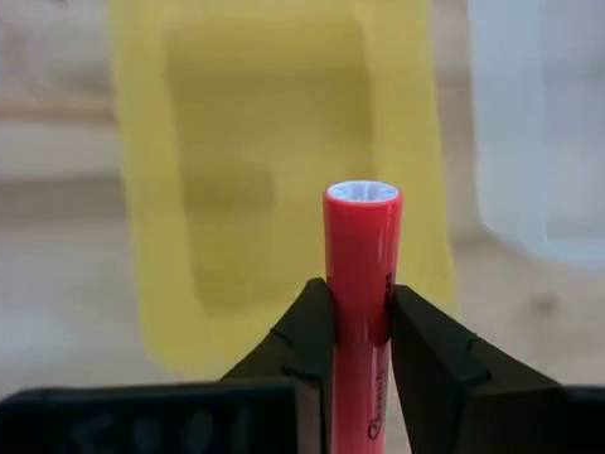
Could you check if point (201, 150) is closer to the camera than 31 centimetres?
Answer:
yep
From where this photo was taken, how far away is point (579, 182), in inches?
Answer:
That's 9.5 inches.
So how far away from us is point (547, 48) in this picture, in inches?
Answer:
About 9.4 inches from the camera.
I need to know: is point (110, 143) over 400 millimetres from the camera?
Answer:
nope
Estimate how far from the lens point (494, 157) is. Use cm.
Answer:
Maybe 23.7 centimetres.
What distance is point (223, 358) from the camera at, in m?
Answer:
0.226 metres.
